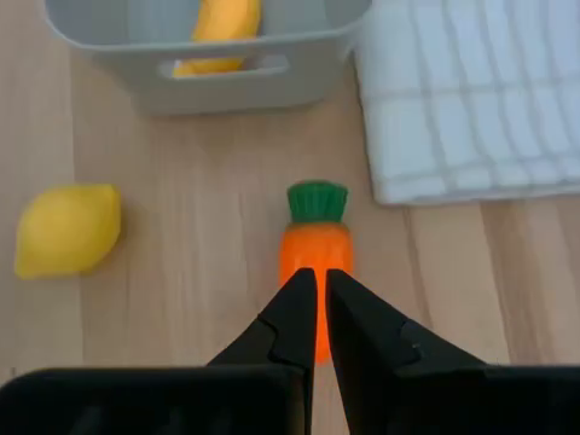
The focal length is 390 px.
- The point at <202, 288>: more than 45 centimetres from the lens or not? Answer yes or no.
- no
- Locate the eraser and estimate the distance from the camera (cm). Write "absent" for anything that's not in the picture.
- absent
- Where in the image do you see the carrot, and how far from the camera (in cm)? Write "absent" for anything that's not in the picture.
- <314, 247>, 19 centimetres
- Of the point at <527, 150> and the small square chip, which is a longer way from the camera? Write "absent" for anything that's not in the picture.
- absent
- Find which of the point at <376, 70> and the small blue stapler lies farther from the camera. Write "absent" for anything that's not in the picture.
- absent
